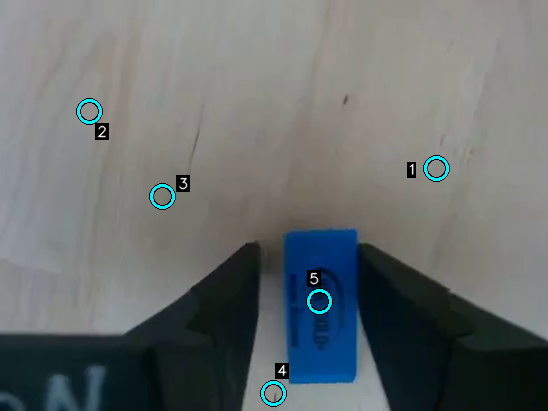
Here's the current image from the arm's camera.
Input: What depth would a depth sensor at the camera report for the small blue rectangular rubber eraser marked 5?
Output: 89 millimetres
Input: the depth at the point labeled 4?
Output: 99 millimetres
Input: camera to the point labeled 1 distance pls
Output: 89 millimetres
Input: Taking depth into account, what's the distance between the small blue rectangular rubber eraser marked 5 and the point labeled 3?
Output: 45 millimetres
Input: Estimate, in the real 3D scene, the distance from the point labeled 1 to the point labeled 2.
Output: 83 millimetres
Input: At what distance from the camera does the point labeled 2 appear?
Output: 84 millimetres
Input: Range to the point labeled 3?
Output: 88 millimetres
